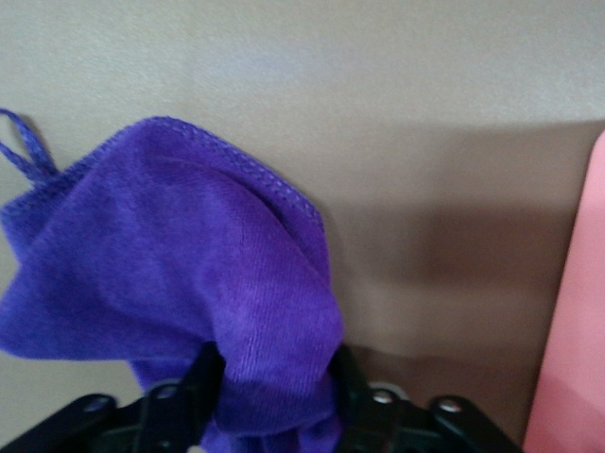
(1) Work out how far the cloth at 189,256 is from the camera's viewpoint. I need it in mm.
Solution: 121 millimetres
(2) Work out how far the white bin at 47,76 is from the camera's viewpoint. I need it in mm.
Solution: I can't see the white bin here.
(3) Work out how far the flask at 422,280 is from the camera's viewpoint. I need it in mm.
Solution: This image doesn't seem to have a flask in it.
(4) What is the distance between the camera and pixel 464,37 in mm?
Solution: 124 millimetres
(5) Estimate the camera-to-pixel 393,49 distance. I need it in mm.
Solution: 125 millimetres
